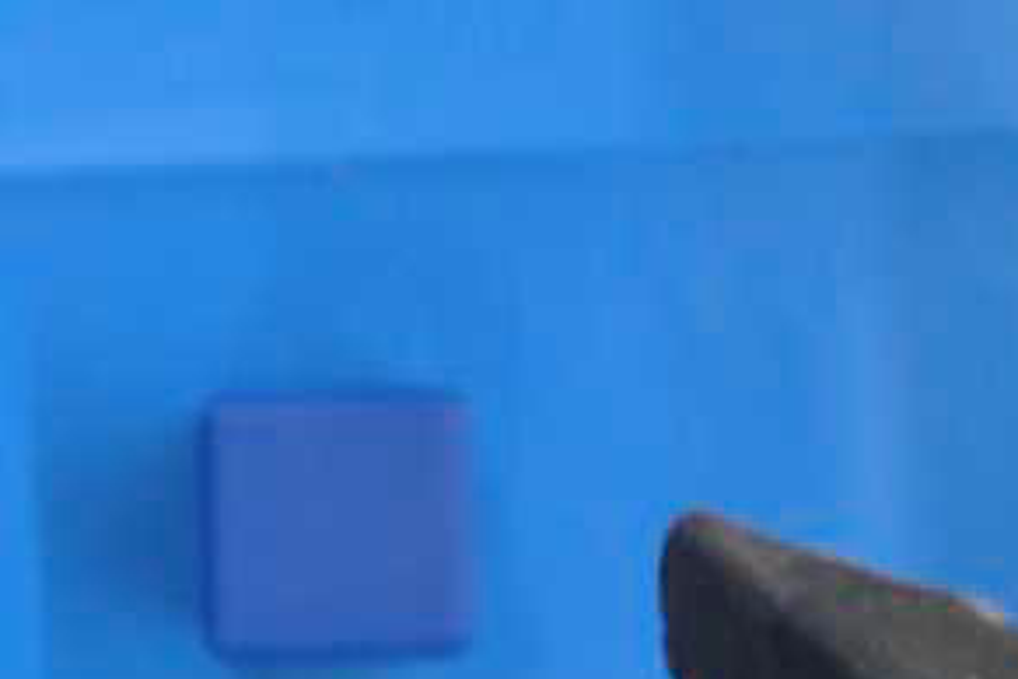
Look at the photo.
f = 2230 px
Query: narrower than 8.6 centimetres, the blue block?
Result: yes
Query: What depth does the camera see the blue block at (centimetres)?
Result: 33.5
